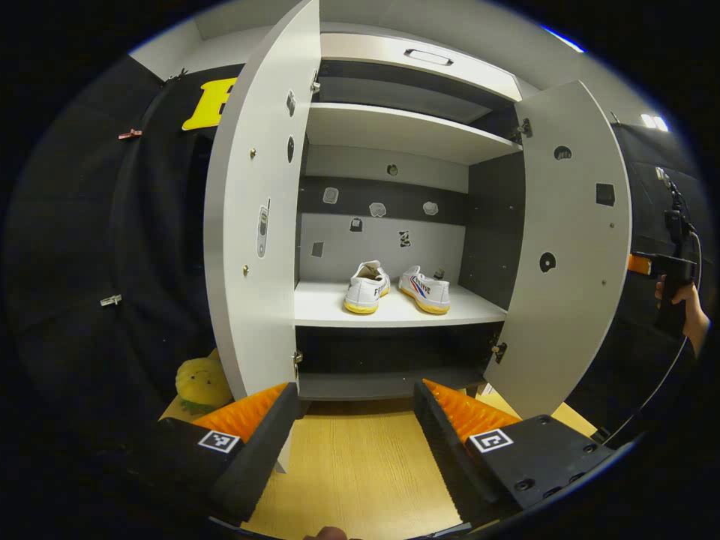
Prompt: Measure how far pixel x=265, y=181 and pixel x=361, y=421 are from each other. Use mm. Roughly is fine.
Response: Somewhere around 583 millimeters.

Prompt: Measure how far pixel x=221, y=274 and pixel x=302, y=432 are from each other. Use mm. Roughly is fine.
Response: Somewhere around 502 millimeters.

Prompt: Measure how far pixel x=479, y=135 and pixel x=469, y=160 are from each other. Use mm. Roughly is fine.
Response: Somewhere around 200 millimeters.

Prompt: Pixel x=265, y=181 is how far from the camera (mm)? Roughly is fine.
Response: About 191 millimeters.

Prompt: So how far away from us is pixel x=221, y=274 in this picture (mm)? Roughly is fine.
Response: I'd estimate 129 millimeters.

